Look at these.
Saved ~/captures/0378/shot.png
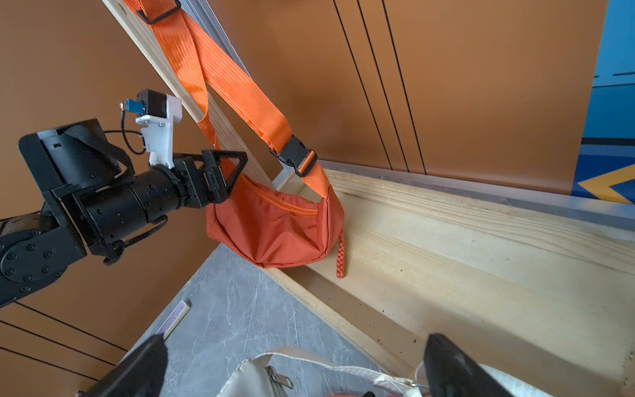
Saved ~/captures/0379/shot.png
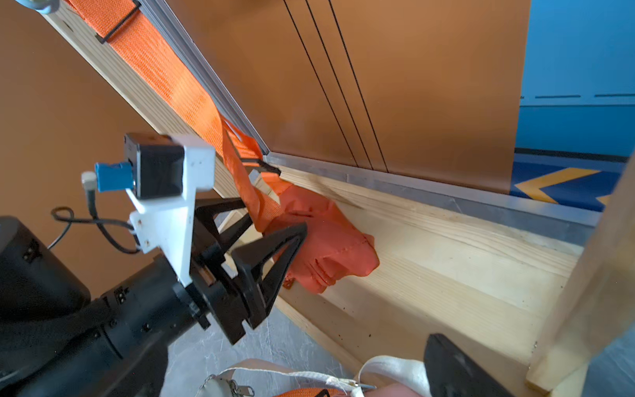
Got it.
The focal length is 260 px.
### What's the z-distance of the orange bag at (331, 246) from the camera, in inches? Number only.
10.1

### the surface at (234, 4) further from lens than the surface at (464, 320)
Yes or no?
yes

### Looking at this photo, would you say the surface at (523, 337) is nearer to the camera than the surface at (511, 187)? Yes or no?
yes

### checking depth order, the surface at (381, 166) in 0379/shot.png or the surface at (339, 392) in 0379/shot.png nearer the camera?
surface at (339, 392) in 0379/shot.png

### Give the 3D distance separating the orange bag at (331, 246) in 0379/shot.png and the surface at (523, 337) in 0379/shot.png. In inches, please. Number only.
9.6

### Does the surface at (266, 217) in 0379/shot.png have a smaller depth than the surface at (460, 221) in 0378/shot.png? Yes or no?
yes

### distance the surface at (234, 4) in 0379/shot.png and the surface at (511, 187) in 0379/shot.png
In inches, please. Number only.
20.2

